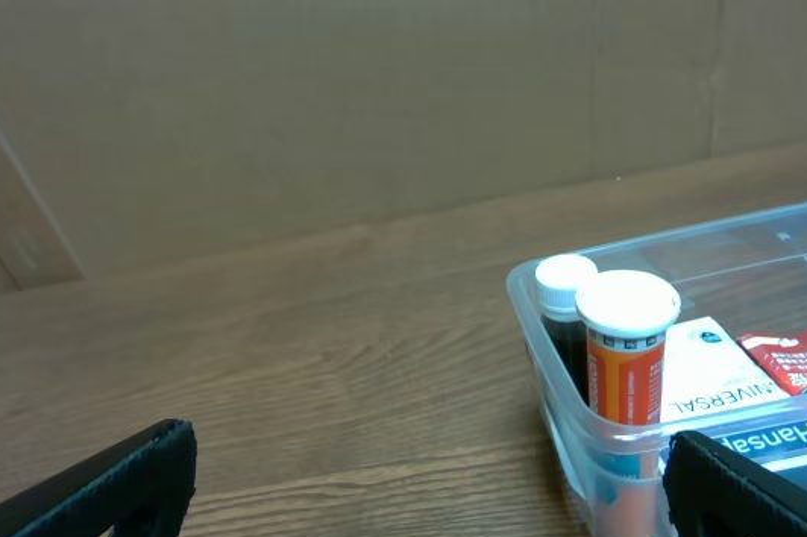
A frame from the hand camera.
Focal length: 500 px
Please report the left/right offset of the white cap at (565, 272) from the gripper. Answer in a sentence.
Answer:
Measured left/right from the fingertips, the white cap at (565, 272) sits 6.5cm right.
What distance along the pointing axis separates the jaws from the white cap at (565, 272)? Answer in a sentence.
Answer:
Moving straight along its axis, the tool tip reaches the level of the white cap at (565, 272) after 14.1cm.
